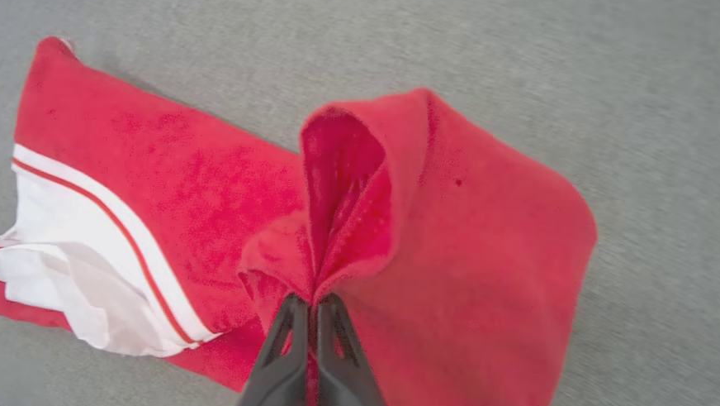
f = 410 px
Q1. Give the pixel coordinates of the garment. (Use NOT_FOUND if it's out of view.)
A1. [177, 183]

